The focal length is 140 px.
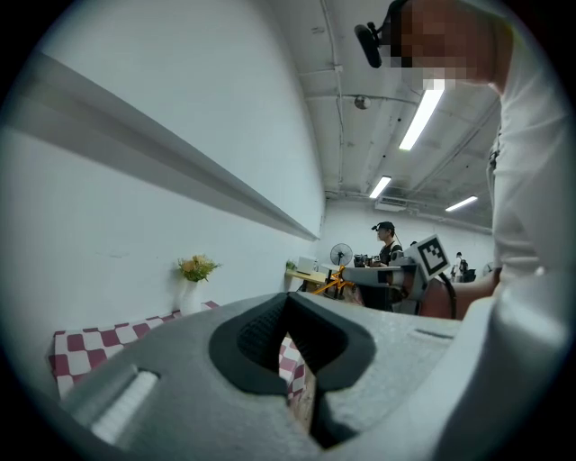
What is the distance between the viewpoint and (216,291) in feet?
2.553

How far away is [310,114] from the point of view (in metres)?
1.748

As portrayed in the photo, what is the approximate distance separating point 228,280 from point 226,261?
0.149m

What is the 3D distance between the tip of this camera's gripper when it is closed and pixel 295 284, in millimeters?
3044

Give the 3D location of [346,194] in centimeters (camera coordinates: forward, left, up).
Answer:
(444.2, -201.1, 119.8)

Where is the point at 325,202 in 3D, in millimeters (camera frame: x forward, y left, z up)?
(5150, -1453, 1064)

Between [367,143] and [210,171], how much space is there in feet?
9.786

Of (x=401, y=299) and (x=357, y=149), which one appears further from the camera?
(x=357, y=149)

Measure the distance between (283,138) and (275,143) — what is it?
0.164 m

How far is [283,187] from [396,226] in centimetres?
534.8

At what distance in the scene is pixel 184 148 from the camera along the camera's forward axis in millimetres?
387

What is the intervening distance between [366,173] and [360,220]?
6.774 ft

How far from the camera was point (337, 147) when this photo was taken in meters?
2.398

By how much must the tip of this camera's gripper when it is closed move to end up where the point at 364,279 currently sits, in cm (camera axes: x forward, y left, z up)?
(9.1, -12.0, -3.0)

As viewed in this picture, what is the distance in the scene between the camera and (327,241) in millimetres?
5027

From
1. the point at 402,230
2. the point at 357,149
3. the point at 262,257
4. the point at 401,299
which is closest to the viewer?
the point at 401,299

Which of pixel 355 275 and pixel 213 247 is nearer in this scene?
pixel 355 275

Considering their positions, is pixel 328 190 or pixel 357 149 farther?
pixel 328 190

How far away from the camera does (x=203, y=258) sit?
0.551 m

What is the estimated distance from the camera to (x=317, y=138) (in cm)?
225.9

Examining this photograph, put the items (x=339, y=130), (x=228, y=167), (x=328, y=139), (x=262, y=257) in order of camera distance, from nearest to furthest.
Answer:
(x=228, y=167), (x=262, y=257), (x=339, y=130), (x=328, y=139)

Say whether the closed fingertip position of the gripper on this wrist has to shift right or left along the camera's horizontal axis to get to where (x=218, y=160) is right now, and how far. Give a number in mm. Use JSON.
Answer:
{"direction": "left", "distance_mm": 301}

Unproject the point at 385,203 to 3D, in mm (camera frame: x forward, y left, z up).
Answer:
(4080, -3370, 880)

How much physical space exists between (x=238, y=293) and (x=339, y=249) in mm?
4203

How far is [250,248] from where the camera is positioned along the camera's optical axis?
3.629ft

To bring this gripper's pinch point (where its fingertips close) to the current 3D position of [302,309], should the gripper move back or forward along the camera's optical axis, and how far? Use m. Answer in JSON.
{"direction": "back", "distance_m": 0.022}

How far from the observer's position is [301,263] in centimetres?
221.0
